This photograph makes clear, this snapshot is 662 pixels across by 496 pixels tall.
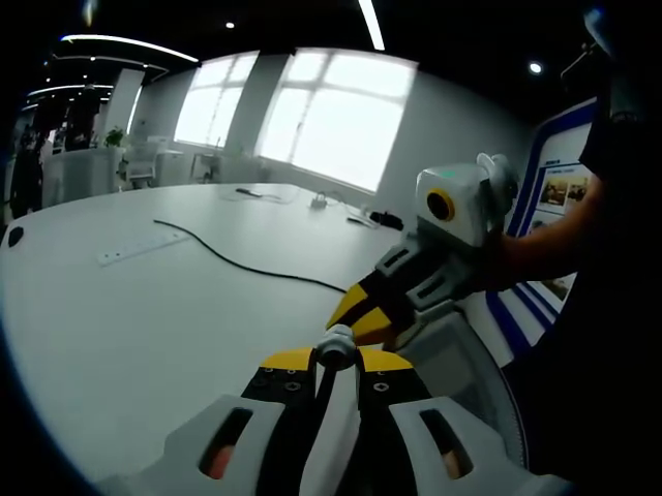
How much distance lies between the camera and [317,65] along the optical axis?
7.264ft

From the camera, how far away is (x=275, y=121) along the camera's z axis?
8.666 ft

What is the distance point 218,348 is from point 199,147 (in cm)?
420.2

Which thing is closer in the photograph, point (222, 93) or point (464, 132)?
point (464, 132)

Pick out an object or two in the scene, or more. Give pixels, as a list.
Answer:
- white cable gland (336, 348)

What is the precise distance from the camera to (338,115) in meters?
2.33

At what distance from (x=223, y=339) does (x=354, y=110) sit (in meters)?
2.70

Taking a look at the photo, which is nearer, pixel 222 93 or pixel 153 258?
pixel 153 258

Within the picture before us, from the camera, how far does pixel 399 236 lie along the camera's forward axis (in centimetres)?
149.3

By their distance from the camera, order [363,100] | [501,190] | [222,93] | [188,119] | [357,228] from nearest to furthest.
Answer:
[501,190], [357,228], [363,100], [222,93], [188,119]

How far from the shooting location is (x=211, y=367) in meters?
0.24

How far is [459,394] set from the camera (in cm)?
20.1

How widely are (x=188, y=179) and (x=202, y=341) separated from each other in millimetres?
3716

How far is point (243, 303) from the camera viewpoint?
0.39 meters

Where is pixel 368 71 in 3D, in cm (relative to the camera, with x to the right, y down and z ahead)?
(42.1, -221.8, 202.6)

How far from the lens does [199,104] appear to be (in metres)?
2.98

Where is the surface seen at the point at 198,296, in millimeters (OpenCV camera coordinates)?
(-263, 88, 356)

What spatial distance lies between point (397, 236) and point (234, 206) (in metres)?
1.06
